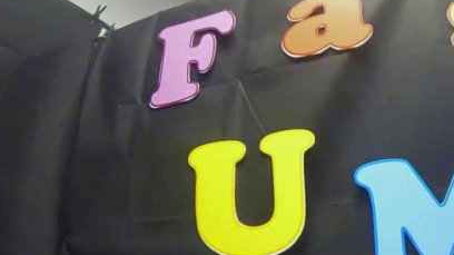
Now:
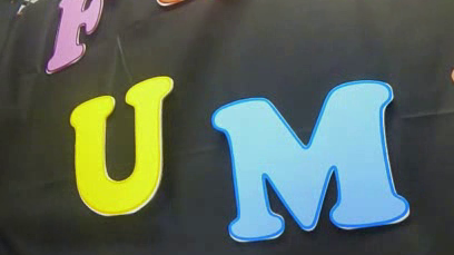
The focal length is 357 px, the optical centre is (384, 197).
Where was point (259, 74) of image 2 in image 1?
[396, 136]
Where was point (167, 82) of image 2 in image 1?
[308, 136]
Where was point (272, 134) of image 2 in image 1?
[411, 192]
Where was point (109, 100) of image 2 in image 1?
[239, 146]
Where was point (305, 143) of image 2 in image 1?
[440, 201]
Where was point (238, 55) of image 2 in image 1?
[376, 116]
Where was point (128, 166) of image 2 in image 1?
[264, 213]
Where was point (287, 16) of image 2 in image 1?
[418, 83]
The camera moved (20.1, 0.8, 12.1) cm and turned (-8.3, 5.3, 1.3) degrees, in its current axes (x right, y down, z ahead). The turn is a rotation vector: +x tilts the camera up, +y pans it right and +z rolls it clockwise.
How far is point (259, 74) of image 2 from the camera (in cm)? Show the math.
Match in image 1: (396, 136)
Lens distortion: too large to triangulate
Depth: about 64.0 cm
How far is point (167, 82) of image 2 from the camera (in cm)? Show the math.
Match in image 1: (308, 136)
Lens distortion: too large to triangulate
Depth: about 61.7 cm
